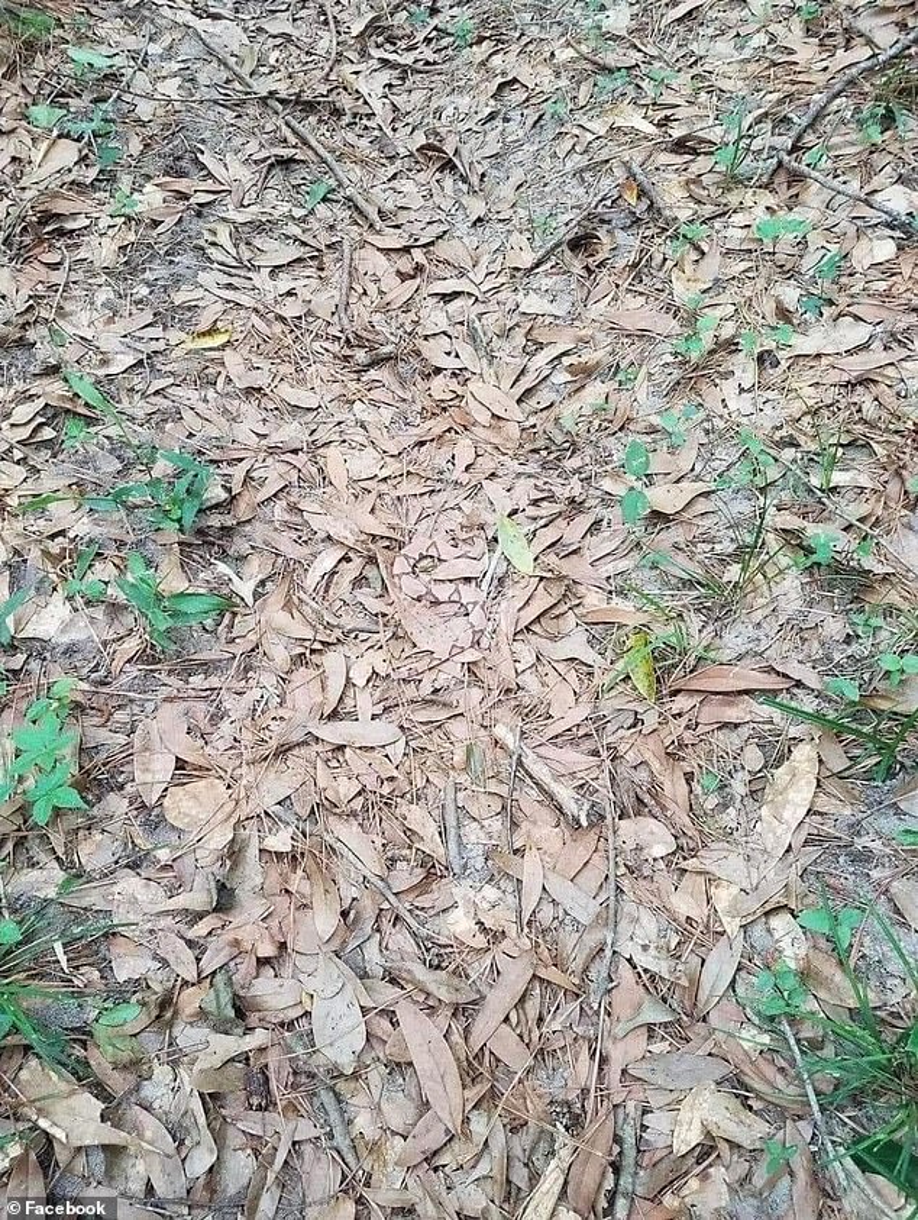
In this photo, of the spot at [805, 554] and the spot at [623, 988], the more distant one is the spot at [805, 554].
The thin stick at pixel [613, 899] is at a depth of 0.80 metres.
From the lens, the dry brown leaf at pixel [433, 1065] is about 0.75 metres away.
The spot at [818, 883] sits 0.79 metres from the camera.
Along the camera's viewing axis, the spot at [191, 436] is 1.04 metres out.
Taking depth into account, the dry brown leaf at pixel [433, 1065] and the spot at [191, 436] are 0.58 metres apart.
